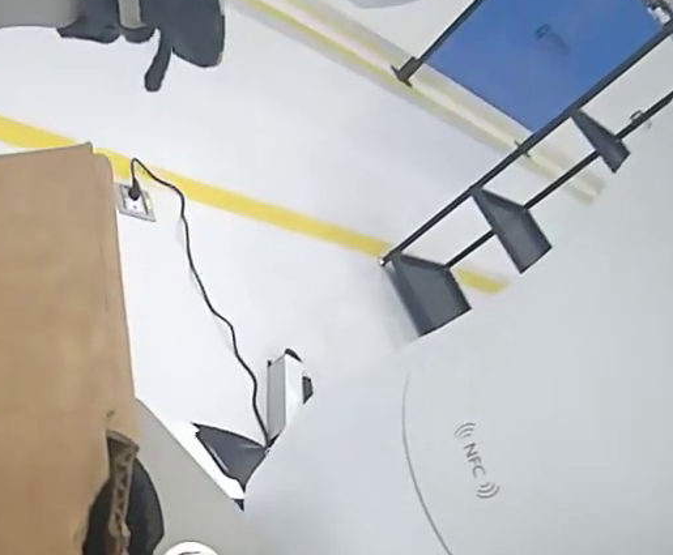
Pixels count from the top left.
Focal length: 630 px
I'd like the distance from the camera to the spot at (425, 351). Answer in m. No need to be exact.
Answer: 0.40 m.
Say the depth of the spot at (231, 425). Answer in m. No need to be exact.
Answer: 1.46 m.
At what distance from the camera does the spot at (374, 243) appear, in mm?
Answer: 2586 mm.
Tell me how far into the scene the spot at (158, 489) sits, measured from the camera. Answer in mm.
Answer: 94 mm.
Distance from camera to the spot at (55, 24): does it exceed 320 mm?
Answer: No.
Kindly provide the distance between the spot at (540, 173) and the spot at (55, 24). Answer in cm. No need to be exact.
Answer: 388 cm.
